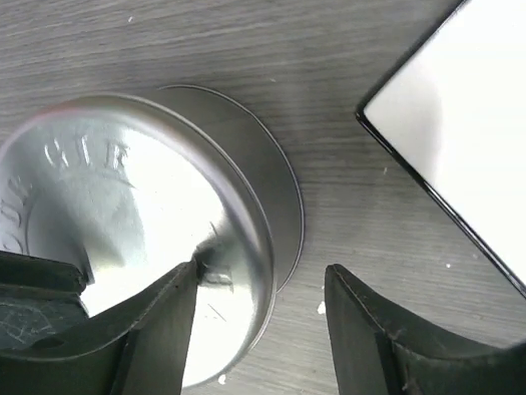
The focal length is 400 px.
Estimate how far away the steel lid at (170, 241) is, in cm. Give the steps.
Actual size: about 12.1 cm
Opposite edges: (19, 129), (268, 314)
Size in pixels = sqrt((268 - 19)^2 + (314 - 129)^2) = 310 px
Distance = focal length * actual size / size in pixels = 400 * 12.1 / 310 = 15.6 cm
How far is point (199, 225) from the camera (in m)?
0.141
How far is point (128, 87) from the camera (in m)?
0.221
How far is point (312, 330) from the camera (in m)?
0.222
